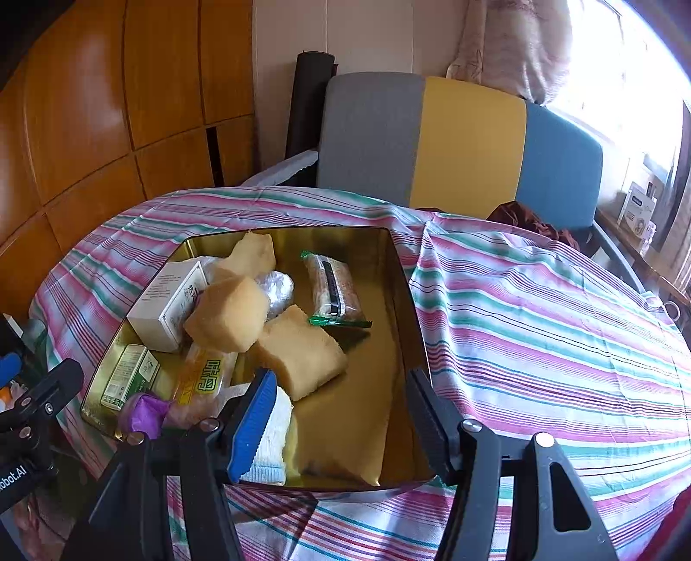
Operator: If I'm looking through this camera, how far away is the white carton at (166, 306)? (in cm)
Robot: around 21.3 cm
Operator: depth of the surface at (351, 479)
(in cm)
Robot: around 16.1 cm
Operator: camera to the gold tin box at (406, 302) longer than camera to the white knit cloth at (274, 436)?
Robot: yes
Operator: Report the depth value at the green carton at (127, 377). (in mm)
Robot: around 174 mm
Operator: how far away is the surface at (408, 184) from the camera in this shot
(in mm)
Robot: around 859 mm
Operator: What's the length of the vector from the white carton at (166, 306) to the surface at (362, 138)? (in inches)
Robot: around 35.3 in
